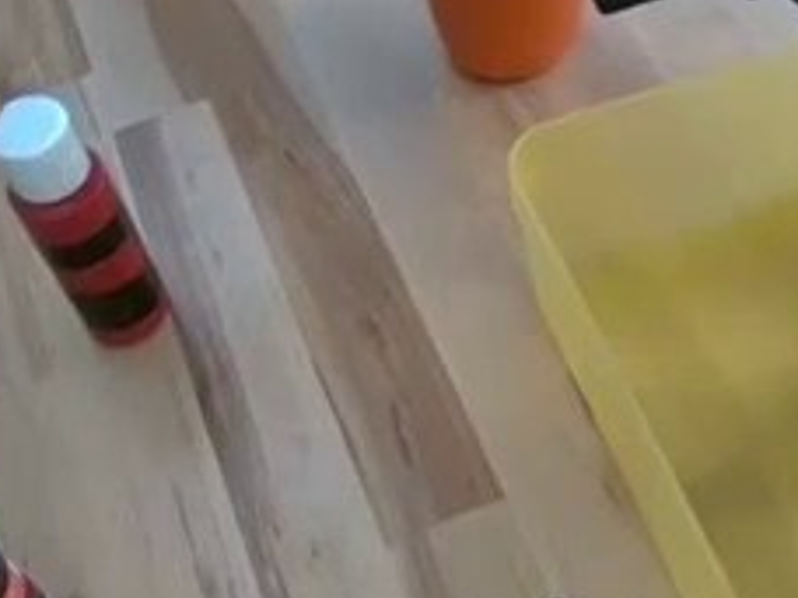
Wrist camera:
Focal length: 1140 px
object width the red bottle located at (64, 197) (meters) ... 0.031
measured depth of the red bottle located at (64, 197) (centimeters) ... 36.5
